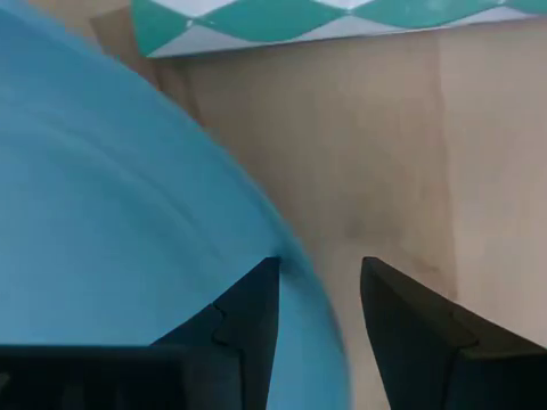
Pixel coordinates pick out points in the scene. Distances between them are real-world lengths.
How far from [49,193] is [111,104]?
36 millimetres

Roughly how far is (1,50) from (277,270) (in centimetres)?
9.4

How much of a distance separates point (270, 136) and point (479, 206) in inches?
2.67

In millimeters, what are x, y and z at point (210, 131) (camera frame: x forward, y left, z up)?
(106, 18, 21)

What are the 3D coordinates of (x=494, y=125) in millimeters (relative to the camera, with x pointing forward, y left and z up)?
(102, -62, 22)

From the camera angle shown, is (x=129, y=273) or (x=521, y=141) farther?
(x=129, y=273)

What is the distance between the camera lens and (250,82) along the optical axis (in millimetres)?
101

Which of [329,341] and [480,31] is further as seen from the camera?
[329,341]

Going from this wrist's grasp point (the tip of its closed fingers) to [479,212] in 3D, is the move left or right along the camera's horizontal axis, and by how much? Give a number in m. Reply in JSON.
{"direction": "right", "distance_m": 0.050}

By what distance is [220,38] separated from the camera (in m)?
0.091

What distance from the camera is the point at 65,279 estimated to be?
0.125 m

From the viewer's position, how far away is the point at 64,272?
12.4 centimetres

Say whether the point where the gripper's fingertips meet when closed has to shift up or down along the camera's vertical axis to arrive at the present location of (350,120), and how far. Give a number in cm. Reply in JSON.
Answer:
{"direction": "up", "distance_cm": 4.3}

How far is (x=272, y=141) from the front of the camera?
0.351ft

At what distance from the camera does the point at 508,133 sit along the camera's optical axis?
103mm

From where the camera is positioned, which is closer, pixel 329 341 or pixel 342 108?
pixel 342 108

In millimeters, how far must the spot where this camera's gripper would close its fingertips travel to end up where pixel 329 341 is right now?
38

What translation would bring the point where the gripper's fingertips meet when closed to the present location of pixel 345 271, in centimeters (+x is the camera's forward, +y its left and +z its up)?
(1.5, -1.1, -0.3)

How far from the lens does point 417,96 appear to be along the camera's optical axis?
0.101 meters

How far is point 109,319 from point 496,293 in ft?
0.438

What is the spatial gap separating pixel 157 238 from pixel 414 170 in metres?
0.083

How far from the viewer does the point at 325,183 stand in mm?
112

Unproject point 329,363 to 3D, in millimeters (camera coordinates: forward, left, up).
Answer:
(134, -21, -58)

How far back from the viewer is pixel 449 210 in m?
0.113

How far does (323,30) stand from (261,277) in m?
0.062
